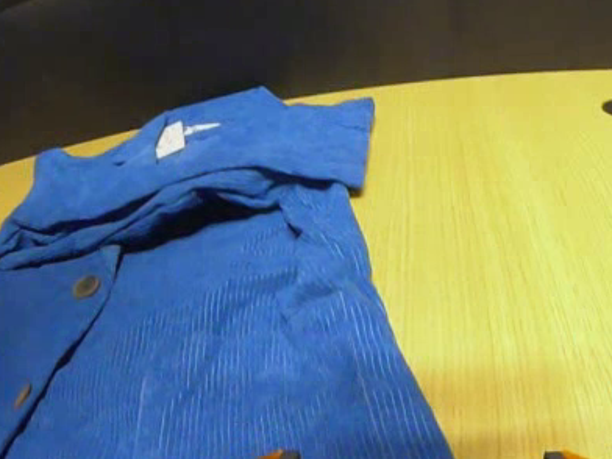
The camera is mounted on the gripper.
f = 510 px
Where along the depth axis is the spot at pixel (102, 80), counting from the camera?
A. 128.0 centimetres B. 64.4 centimetres
Answer: B.
How far into the scene is the spot at pixel (426, 389), counting from the camera?
A. 3.7 centimetres B. 11.9 centimetres C. 6.6 centimetres D. 21.3 centimetres
Answer: D.
Give me the range from the camera to the spot at pixel (567, 314).
A. 22.5 centimetres B. 11.1 centimetres
Answer: A.
What's the range from the camera to the spot at pixel (158, 342)?
A. 27.9 centimetres B. 14.7 centimetres
Answer: A.
Give me the depth of the spot at pixel (219, 313).
A. 28.9 centimetres B. 15.8 centimetres
Answer: A.
